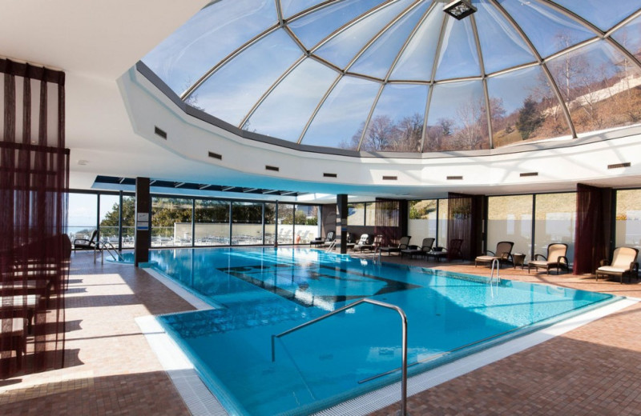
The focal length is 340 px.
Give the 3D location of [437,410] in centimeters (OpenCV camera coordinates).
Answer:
(111, 191, 325)

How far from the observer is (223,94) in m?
9.37

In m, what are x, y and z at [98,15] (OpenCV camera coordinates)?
(-1.75, -1.51, 2.71)

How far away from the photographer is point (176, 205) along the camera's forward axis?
63.8 ft

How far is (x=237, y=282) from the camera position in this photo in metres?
10.2

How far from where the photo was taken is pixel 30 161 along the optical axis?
152 inches

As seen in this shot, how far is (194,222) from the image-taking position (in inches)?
786

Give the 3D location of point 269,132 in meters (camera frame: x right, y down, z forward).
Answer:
(-1.71, -2.55, 11.62)

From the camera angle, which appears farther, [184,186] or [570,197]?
[184,186]

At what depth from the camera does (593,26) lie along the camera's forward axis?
8.30m

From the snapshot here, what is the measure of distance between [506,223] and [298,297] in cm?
1101

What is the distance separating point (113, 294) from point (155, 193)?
1172cm

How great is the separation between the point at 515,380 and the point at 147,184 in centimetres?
1258

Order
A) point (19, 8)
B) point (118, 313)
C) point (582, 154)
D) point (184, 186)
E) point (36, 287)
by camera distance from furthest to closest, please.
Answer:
1. point (184, 186)
2. point (582, 154)
3. point (118, 313)
4. point (36, 287)
5. point (19, 8)

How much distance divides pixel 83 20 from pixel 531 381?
564cm

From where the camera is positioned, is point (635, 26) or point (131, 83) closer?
point (131, 83)

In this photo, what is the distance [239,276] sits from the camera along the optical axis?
11.2 m

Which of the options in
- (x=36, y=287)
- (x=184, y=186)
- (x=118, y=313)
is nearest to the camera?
(x=36, y=287)

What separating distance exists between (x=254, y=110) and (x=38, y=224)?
24.5 feet

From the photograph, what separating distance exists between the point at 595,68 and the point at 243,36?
925 cm

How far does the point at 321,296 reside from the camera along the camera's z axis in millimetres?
8695

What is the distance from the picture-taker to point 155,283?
29.7 feet

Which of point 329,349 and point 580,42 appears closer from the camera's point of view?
point 329,349
